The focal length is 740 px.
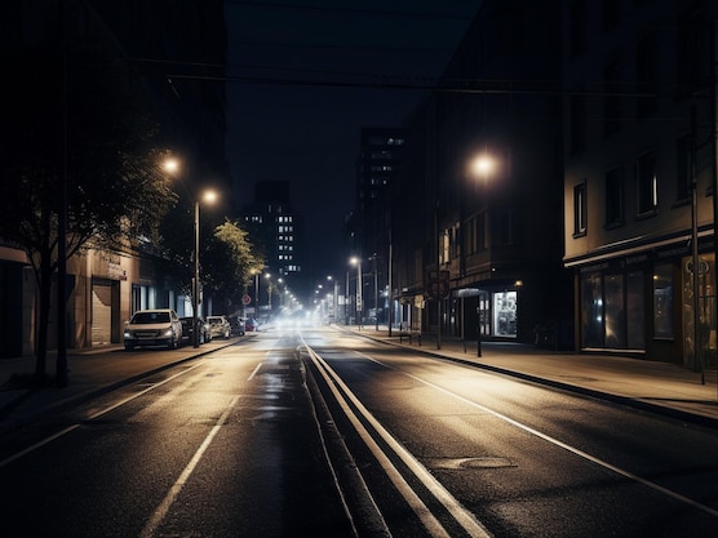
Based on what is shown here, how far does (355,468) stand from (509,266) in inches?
1345

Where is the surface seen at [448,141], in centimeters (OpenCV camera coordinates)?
(684, -974, 5675)

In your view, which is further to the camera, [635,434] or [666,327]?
[666,327]

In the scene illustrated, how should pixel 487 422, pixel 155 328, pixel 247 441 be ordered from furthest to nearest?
1. pixel 155 328
2. pixel 487 422
3. pixel 247 441

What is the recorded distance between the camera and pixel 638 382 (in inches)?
705

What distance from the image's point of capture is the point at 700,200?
71.1ft

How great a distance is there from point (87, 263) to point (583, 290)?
77.0ft

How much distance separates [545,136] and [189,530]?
3896cm

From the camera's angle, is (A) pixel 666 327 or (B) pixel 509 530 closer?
(B) pixel 509 530

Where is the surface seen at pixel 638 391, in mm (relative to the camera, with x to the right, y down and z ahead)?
(5886, 2583, 15716)

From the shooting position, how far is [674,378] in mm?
19118

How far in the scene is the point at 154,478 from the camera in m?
7.91

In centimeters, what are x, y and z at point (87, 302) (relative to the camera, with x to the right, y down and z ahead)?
(-1344, 166, 3667)

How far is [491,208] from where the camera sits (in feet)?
138

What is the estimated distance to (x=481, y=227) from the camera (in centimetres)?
4453

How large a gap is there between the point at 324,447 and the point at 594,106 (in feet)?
77.7

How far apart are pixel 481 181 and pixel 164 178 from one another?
28760 millimetres

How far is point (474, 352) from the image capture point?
106 feet

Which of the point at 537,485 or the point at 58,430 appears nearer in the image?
the point at 537,485

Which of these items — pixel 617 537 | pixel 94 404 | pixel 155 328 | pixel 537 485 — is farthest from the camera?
pixel 155 328

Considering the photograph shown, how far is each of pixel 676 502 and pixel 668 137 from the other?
19.6m

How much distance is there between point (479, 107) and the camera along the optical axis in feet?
147

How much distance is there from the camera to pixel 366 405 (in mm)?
14260
